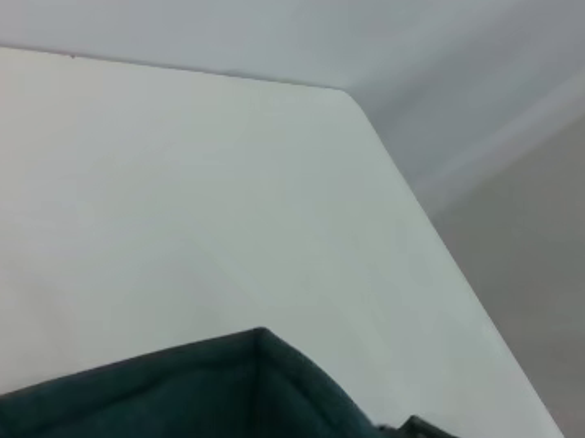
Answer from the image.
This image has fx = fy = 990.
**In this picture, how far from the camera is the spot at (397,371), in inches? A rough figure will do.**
27

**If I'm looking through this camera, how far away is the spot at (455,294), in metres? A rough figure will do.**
0.85

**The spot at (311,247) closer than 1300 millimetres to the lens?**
Yes

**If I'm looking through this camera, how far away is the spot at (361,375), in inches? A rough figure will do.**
26

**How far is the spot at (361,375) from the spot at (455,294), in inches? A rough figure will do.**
9

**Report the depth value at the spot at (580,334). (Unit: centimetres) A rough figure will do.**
151

